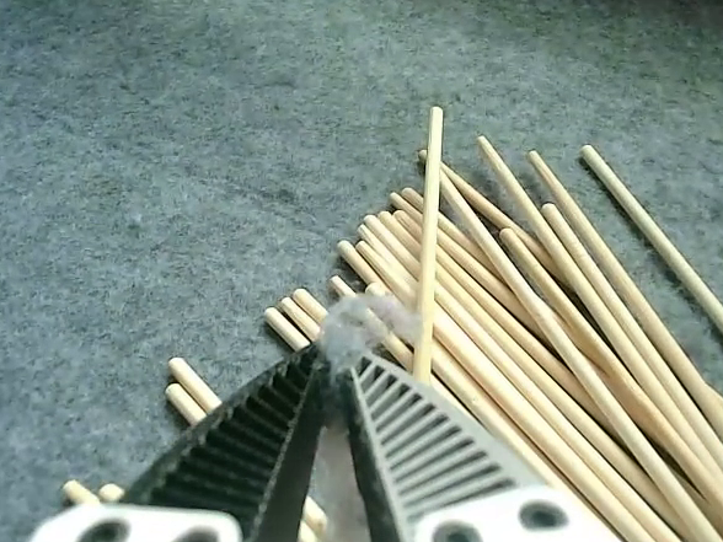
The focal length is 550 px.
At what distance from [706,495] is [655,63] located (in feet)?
0.69

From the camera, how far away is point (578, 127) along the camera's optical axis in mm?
252

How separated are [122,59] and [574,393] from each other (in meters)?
0.25

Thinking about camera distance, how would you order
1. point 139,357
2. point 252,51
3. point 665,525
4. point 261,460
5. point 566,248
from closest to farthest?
point 261,460 → point 665,525 → point 139,357 → point 566,248 → point 252,51

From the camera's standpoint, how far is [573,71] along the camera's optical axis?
273 mm

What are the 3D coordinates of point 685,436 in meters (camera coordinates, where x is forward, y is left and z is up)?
(0.174, -0.101, -0.052)

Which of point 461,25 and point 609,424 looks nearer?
point 609,424

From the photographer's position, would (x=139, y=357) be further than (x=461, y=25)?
No

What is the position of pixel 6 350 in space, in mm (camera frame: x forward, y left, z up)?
(191, 121, -27)

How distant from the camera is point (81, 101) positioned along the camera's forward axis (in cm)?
25.5

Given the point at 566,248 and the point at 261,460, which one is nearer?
the point at 261,460

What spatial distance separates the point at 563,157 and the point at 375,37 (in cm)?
11.5

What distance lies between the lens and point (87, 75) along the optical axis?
26.4 centimetres

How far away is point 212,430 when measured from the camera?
0.318 feet

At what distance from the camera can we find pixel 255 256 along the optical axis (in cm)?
21.2

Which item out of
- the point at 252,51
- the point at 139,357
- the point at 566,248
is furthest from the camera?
the point at 252,51

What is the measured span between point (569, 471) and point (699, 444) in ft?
0.14

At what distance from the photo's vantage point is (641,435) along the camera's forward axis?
173 millimetres

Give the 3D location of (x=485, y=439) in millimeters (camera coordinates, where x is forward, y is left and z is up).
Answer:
(94, -21, -28)

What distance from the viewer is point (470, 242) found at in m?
0.21

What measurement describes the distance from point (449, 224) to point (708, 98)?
0.511 feet

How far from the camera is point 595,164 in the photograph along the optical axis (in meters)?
0.23

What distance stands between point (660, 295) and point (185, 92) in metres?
0.22
